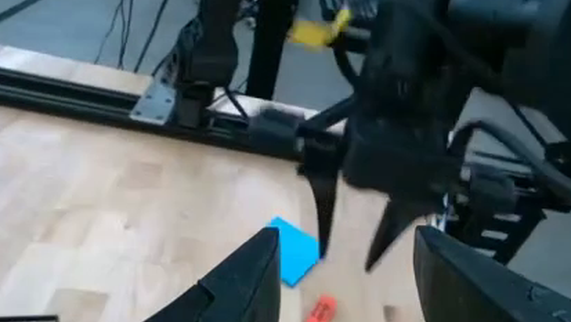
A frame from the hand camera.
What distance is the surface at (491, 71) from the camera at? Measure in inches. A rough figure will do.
9 in
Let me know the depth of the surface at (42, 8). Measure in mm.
3047 mm
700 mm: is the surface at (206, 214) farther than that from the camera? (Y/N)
N
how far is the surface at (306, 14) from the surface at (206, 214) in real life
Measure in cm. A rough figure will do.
70 cm
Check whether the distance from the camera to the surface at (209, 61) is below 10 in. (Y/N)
N
